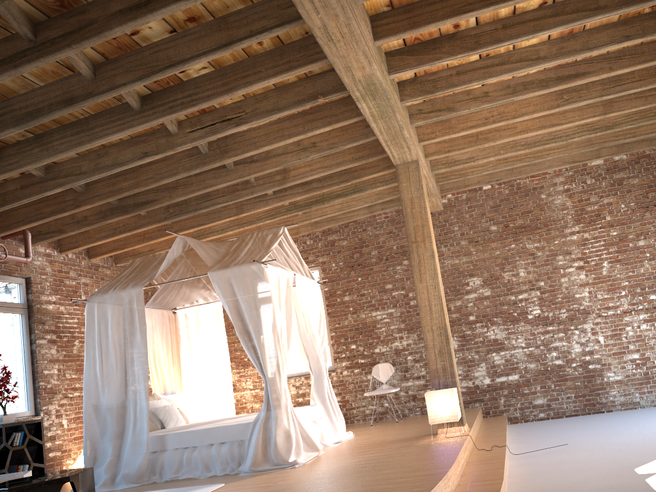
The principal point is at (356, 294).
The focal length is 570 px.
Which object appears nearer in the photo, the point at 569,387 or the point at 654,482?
the point at 654,482

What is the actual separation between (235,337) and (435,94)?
5.77 m

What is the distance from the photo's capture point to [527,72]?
17.8 feet

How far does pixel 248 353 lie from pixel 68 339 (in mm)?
3467

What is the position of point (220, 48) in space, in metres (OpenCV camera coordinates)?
(-1.02, -1.83, 4.20)

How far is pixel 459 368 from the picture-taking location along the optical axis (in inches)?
345

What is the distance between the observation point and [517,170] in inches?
344

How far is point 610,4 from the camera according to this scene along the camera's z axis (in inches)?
182

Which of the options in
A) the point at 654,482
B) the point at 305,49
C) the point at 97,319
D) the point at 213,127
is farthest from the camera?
the point at 97,319

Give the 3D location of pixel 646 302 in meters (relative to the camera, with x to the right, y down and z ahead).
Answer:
(4.19, 0.10, 8.16)

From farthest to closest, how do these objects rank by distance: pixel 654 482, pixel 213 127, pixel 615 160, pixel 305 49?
pixel 615 160 > pixel 213 127 > pixel 305 49 > pixel 654 482

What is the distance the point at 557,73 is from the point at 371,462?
4328mm

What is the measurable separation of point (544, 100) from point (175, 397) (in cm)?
599

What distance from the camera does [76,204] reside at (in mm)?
6555

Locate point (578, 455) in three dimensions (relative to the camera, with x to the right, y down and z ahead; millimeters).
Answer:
(2174, 1571, 5515)

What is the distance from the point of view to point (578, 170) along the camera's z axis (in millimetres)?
8567

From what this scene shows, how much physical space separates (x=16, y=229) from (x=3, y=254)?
0.36 meters

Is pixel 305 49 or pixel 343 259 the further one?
pixel 343 259

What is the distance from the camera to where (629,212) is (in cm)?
834

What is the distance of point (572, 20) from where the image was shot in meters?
4.70

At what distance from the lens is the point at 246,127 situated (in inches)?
215

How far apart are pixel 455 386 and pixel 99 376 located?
12.8 feet

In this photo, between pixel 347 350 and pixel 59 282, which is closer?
pixel 59 282
